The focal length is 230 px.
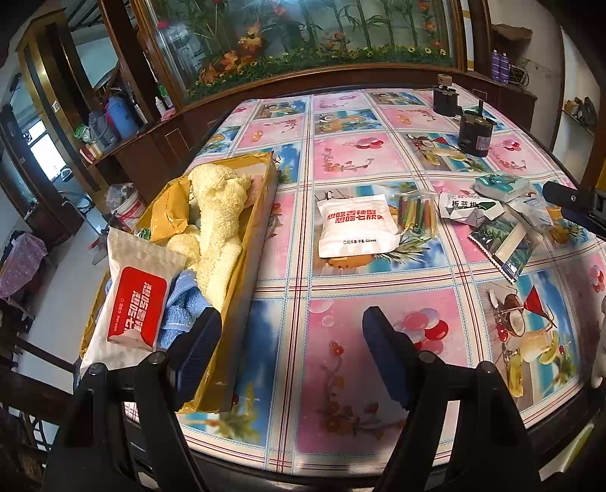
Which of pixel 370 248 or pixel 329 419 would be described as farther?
pixel 370 248

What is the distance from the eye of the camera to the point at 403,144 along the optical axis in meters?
0.31

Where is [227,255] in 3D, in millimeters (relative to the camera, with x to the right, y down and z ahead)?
(-47, 5, 168)

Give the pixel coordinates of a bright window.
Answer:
(46,151)

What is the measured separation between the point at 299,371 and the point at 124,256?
158 millimetres

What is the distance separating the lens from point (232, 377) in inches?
5.99

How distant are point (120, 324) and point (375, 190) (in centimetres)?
28.9

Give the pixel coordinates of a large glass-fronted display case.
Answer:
(303, 42)

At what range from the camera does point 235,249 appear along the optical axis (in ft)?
0.57

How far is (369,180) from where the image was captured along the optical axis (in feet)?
0.90

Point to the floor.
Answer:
[72,288]

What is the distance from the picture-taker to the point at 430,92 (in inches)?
18.89

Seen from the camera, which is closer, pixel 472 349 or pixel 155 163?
pixel 472 349

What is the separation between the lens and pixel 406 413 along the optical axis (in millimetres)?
116

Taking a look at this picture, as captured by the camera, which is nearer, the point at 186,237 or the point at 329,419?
the point at 329,419

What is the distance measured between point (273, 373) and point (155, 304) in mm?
106

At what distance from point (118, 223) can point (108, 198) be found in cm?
27.4

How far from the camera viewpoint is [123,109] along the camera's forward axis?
3.596ft

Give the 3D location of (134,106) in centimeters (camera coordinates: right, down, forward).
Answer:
(-111.1, -100.8, 114.7)

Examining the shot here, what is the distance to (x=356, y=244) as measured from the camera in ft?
0.69

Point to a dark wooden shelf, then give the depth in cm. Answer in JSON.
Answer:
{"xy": [125, 140], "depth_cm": 122.0}
